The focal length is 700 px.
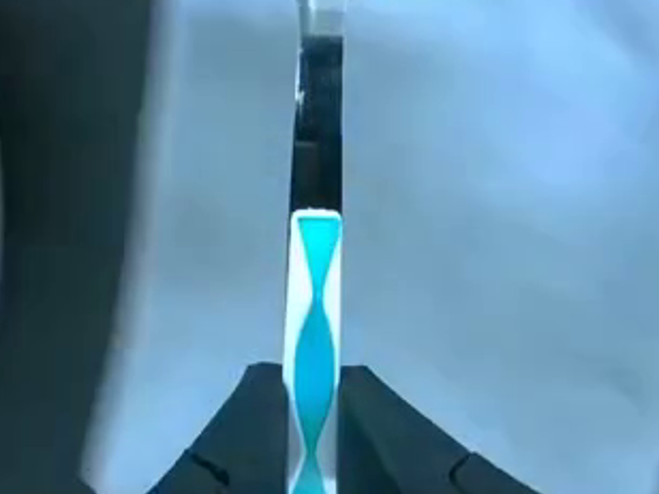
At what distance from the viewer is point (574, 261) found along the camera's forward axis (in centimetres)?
14.0

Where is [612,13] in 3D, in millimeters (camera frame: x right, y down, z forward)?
(50, -41, 131)

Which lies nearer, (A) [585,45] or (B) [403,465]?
(B) [403,465]

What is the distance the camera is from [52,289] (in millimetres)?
170

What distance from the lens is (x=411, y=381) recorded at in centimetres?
15.0

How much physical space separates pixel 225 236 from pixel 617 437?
91 millimetres

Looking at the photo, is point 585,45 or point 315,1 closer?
point 315,1

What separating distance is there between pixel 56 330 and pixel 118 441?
0.033m

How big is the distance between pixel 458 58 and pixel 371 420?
0.261ft

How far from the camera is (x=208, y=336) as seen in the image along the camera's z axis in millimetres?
160

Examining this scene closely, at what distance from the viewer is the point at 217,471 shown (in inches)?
2.71

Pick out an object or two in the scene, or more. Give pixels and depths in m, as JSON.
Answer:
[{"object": "utensil", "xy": [313, 332], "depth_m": 0.100}]

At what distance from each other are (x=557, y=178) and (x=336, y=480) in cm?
7.5

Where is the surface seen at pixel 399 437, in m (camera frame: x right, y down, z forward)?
(0.008, 0.022, 0.080)

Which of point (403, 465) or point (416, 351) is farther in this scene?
point (416, 351)

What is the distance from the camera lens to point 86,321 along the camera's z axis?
169 millimetres

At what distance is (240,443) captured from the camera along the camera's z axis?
7.5 centimetres

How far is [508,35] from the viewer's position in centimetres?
13.5
